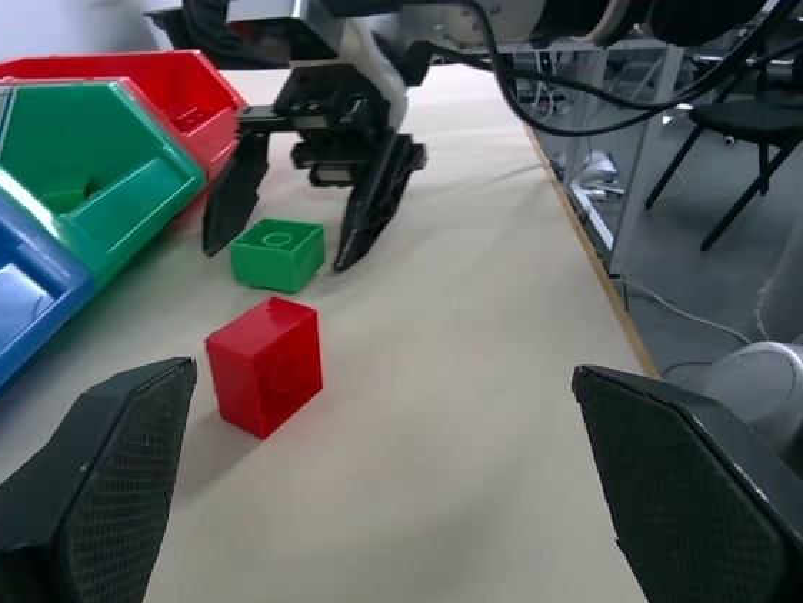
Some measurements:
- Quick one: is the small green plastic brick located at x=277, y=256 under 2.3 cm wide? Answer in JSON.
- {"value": false}
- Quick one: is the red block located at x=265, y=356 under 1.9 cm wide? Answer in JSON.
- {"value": false}
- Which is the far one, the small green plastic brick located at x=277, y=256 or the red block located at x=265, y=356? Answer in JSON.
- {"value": "small green plastic brick"}
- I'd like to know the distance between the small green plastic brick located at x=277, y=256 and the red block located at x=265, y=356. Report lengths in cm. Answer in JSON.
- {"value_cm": 9.0}
